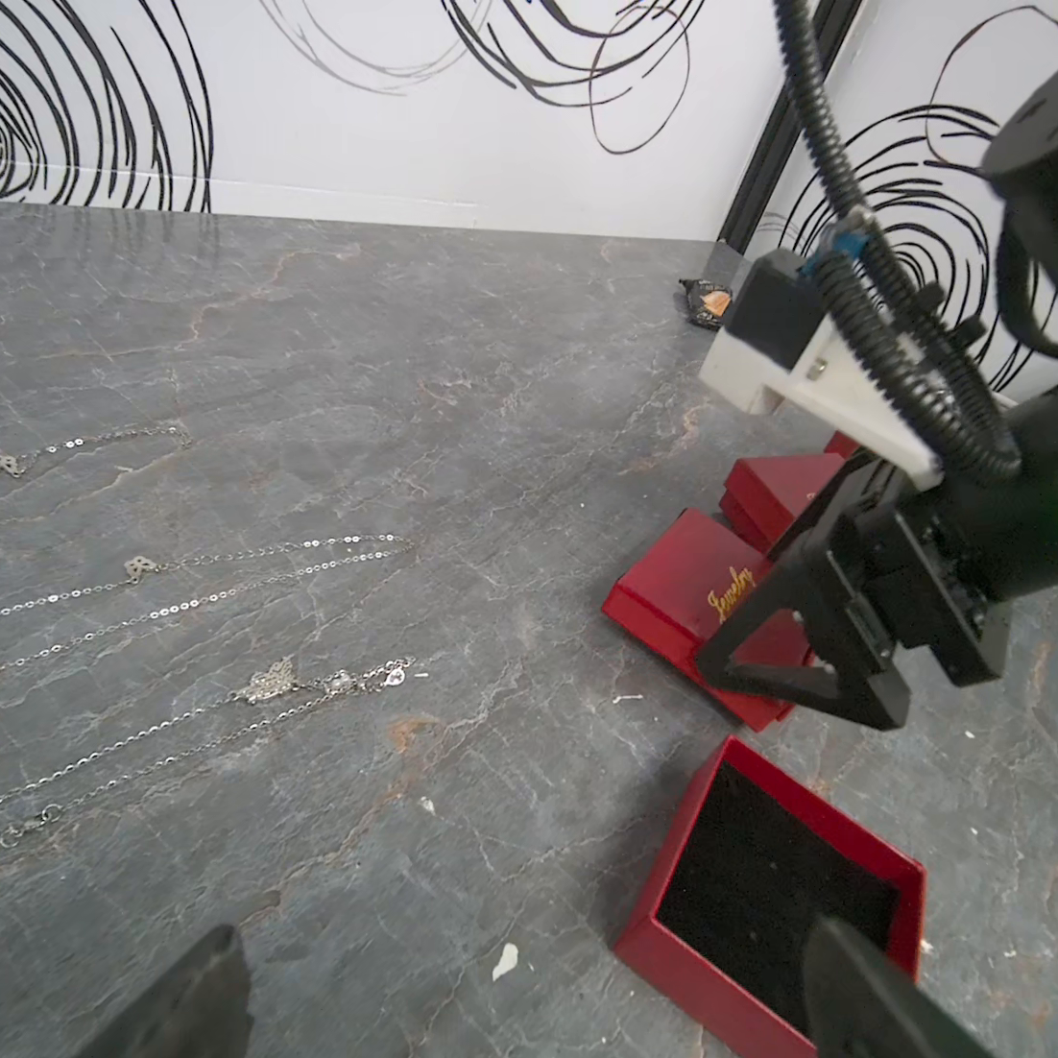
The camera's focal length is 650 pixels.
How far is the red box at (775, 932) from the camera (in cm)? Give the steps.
Real size ≈ 8.5 cm
Opposite edges: (709, 1030), (852, 820)
Size in the image = sqrt((852 - 709)^2 + (1030 - 820)^2) = 254 px
Depth = focal length * real size / size in the image = 650 * 8.5 / 254 = 21.8 cm
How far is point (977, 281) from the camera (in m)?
0.64
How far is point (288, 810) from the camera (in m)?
0.22
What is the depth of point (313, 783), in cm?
22.5
